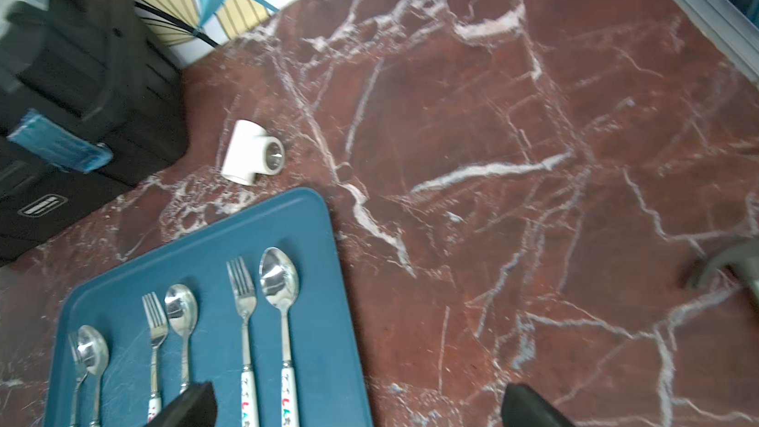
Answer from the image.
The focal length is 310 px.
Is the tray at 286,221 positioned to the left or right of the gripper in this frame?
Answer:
left
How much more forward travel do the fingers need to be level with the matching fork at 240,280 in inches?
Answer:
7.6
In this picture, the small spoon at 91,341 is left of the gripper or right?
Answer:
left
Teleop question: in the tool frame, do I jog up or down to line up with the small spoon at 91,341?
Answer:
down
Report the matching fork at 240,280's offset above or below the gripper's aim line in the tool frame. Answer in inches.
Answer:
3.9 down
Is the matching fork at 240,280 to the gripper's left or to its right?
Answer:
left
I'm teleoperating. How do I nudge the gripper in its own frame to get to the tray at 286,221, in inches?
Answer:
2.9 left; 2.1 down; 9.0 forward
